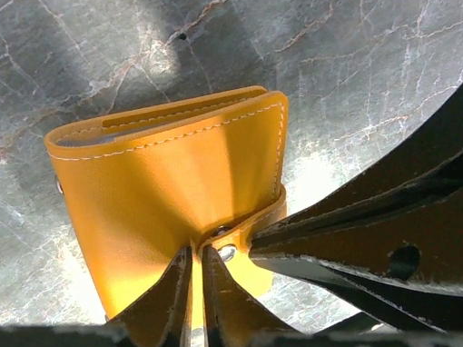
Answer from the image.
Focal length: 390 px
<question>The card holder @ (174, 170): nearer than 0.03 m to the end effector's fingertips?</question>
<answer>no</answer>
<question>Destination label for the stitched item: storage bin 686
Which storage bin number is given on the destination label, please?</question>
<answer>The label gives storage bin 686.</answer>
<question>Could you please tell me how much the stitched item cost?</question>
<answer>I can't tell its price from a photo.</answer>
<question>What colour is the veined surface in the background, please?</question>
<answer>The veined surface is mostly grey.</answer>
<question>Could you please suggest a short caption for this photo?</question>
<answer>Gripper at a stitched orange wallet</answer>
